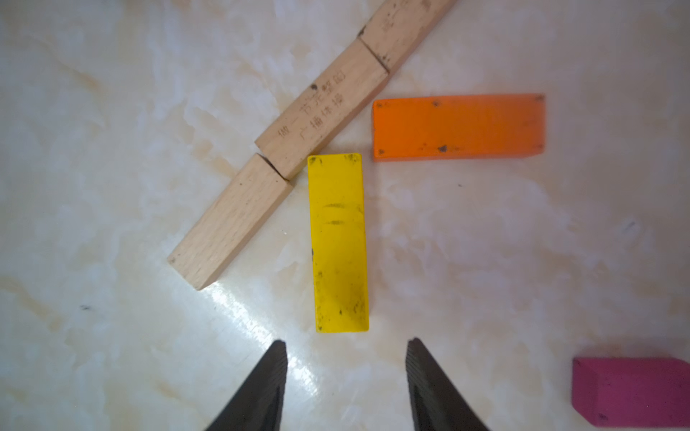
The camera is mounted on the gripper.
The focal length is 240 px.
Q1. Horizontal and vertical move so the jaws point at the red block at (619, 397)? Use a full sentence.
A1. To line the gripper up with the red block at (619, 397), it should move 14.9 centimeters right and 5.2 centimeters down.

Q2. Horizontal and vertical move so the jaws point at the orange block at (485, 126)? Use a full sentence.
A2. To line the gripper up with the orange block at (485, 126), it should move 7.4 centimeters right and 7.0 centimeters up.

Q3. Horizontal and vertical move so the jaws point at the yellow block at (336, 187)? Use a full sentence.
A3. To line the gripper up with the yellow block at (336, 187), it should move 0.4 centimeters left and 4.2 centimeters up.

